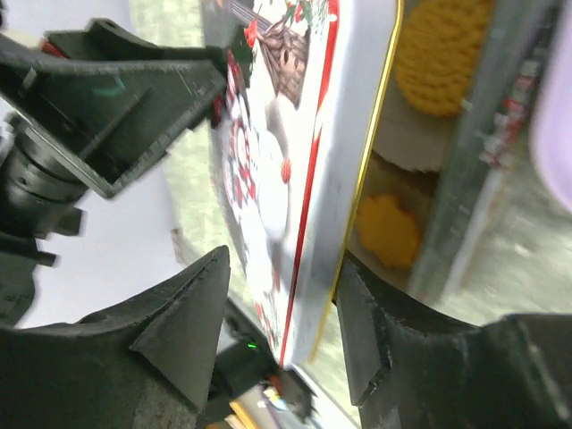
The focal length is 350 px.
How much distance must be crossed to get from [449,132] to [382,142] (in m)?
0.041

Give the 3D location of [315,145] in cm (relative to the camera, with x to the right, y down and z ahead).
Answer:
(0.7, -1.9, 10.1)

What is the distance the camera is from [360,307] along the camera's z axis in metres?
0.093

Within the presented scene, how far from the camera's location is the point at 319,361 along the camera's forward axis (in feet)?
1.178

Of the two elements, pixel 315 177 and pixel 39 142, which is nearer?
pixel 315 177

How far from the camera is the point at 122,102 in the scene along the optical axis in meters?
0.174

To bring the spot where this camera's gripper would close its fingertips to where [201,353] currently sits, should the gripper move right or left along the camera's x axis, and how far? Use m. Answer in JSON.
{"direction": "left", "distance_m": 0.023}

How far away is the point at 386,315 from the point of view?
0.255 feet

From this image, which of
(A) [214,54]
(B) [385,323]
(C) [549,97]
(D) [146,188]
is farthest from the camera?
(D) [146,188]

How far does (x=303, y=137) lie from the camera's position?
107 mm

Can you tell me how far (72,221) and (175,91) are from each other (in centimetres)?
17.1

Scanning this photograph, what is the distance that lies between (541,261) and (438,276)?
57 millimetres

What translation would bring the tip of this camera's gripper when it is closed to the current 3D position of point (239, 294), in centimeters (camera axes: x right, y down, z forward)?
(-6.7, 9.4, 33.4)

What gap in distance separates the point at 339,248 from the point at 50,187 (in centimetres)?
21.2

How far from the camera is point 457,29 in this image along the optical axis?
0.147 meters

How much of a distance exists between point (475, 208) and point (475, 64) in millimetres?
66

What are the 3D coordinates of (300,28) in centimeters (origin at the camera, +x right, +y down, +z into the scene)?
(0.2, -5.2, 9.9)

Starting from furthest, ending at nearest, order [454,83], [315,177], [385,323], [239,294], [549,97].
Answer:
1. [239,294]
2. [454,83]
3. [549,97]
4. [315,177]
5. [385,323]

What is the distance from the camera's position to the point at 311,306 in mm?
134

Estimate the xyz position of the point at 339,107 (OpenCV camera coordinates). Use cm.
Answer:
(1.2, -2.7, 9.1)

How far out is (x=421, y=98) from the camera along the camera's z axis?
0.171 m

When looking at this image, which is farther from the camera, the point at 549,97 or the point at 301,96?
the point at 549,97

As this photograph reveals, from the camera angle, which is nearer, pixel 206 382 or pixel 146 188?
pixel 206 382

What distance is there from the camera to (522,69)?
133 mm

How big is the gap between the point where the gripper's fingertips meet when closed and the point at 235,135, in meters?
0.070

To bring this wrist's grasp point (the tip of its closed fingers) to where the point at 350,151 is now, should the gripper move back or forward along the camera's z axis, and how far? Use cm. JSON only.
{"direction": "back", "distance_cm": 5.0}

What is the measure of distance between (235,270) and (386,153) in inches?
12.37
